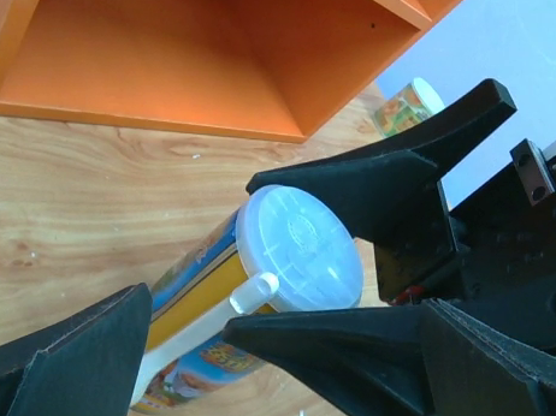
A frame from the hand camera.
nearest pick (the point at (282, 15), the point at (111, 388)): the point at (111, 388)
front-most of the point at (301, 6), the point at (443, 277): the point at (443, 277)
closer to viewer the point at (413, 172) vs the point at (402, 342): the point at (402, 342)
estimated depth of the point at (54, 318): 255 mm
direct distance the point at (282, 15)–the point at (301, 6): 28 mm
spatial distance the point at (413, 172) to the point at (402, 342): 93 mm
